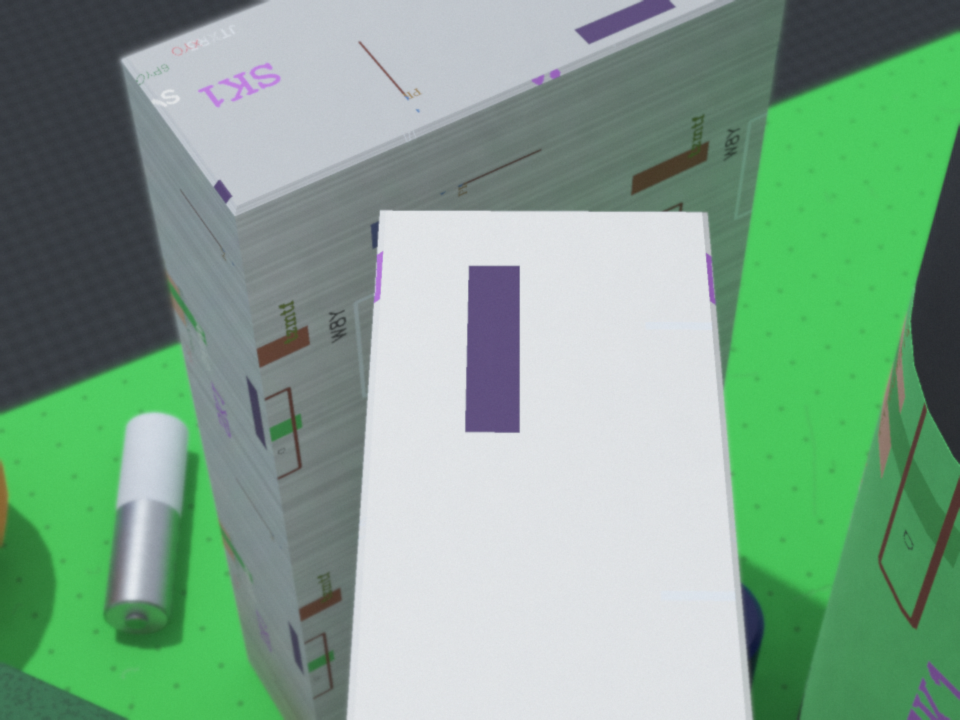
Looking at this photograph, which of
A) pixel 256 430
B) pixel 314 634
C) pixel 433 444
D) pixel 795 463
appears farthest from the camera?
pixel 795 463

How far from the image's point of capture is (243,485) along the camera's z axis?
0.313 m

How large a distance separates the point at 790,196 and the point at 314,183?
0.256 m

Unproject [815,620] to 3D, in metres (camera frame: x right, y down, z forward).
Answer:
(0.073, 0.057, 0.398)

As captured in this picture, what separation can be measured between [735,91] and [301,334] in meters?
0.077

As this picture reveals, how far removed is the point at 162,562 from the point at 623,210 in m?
0.156

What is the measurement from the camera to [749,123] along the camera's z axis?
289 millimetres

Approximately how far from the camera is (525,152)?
263 millimetres

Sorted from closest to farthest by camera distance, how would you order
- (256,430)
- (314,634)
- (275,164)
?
(275,164) → (256,430) → (314,634)

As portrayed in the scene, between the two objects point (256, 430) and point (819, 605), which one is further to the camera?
point (819, 605)

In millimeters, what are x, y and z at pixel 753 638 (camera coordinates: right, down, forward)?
(53, 54, 353)

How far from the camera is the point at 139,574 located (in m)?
0.389

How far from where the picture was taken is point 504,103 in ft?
0.831

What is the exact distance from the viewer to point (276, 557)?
1.031ft

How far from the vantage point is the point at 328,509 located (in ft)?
0.984

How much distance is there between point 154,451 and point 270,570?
9.4cm

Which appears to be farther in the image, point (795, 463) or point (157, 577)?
point (795, 463)

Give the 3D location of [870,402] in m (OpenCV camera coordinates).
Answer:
(0.093, 0.010, 0.435)

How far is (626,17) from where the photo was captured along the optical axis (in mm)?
262

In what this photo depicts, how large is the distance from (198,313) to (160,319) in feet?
3.899

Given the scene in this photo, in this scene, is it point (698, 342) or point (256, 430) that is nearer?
point (698, 342)

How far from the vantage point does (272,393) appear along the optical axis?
27.0 cm

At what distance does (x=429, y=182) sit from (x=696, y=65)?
0.151ft
